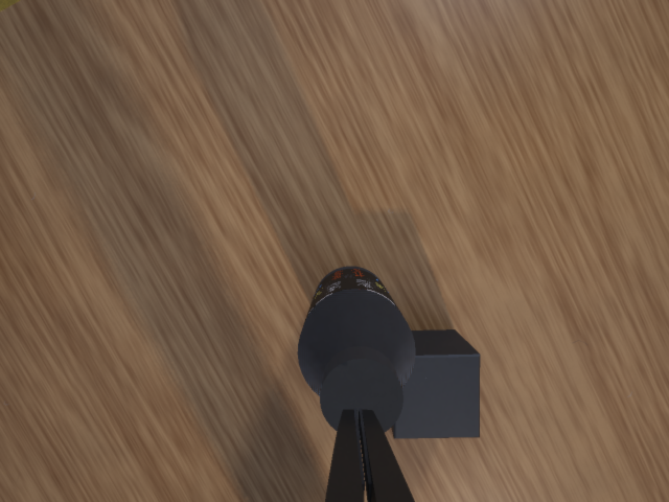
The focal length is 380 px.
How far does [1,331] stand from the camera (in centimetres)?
29.7

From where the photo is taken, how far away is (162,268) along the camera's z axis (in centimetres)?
29.0

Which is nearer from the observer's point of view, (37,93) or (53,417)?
(37,93)

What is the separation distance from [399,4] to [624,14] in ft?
0.52

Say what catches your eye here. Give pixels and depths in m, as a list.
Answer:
- bottle [354,333]: 0.158 m
- block [441,388]: 0.238 m

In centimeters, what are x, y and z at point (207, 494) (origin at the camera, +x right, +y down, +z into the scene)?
(-10.2, 19.5, 30.5)

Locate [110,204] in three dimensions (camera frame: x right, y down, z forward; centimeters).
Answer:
(-16.9, -3.5, 28.6)

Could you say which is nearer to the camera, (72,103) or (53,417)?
(72,103)

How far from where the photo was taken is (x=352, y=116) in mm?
277

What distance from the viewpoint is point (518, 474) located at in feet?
0.98

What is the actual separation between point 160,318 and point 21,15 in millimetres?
242

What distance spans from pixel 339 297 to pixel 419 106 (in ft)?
0.56

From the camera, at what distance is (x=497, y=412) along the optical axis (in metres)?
0.29

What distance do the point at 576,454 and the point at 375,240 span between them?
230mm

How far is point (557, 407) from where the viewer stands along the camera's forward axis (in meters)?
0.29

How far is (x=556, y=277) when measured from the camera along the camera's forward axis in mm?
285

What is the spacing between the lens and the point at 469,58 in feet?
0.89
